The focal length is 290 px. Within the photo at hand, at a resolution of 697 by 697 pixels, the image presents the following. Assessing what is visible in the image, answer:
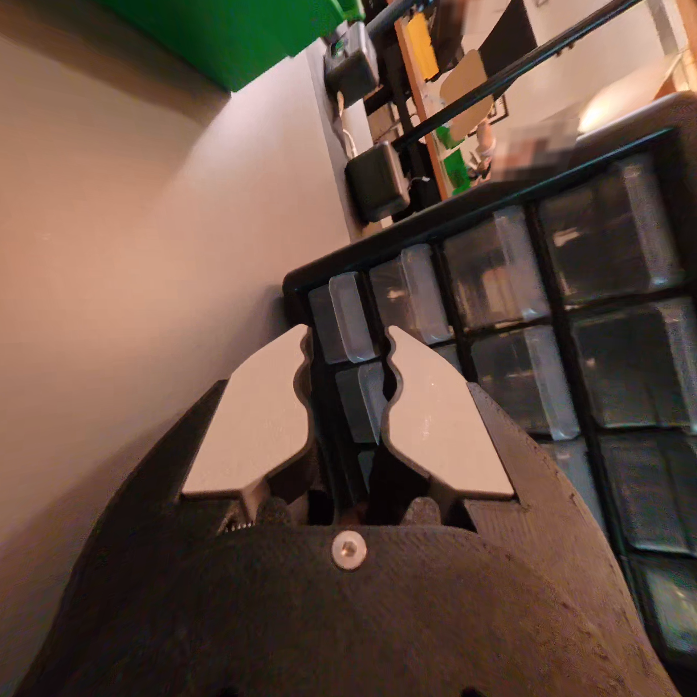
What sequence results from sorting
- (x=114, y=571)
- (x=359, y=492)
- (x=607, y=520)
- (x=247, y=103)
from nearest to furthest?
(x=114, y=571) → (x=607, y=520) → (x=359, y=492) → (x=247, y=103)

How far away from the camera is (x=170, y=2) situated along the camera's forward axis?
0.147m

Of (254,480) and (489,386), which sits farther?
(489,386)

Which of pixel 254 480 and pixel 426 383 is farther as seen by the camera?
pixel 426 383

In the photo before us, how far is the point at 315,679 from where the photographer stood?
0.038 metres

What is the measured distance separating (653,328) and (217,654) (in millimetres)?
174

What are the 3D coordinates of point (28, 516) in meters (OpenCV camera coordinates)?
(-0.097, 0.051, 0.088)

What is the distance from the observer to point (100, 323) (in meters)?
0.115

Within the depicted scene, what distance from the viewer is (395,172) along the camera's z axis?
0.352 meters

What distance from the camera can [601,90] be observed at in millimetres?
3462

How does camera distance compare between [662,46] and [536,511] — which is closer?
[536,511]

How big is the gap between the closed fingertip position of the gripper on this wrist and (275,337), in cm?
7.3

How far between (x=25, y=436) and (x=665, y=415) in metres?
0.239

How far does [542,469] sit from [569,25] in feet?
18.775

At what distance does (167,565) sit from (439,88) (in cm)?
284.0

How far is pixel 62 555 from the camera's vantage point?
93 mm

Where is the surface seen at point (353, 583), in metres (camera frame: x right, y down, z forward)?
(0.001, 0.037, 0.046)

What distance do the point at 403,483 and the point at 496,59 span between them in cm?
203.4

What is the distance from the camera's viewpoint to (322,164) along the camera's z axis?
1.064 ft

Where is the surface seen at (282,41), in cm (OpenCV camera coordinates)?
(-4.1, -19.0, 18.1)

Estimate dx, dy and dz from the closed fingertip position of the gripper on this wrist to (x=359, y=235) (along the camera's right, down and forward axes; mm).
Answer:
(14, -135, 225)

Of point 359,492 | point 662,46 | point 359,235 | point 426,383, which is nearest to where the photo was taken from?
point 426,383

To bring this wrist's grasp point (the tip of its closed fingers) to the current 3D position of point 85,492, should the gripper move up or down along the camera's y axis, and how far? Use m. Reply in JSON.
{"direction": "down", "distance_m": 0.058}

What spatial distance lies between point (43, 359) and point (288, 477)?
9.8 centimetres

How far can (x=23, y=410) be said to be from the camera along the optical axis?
92 millimetres

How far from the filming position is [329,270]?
0.607ft

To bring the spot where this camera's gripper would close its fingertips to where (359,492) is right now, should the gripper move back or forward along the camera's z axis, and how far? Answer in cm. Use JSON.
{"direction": "forward", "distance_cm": 6.2}
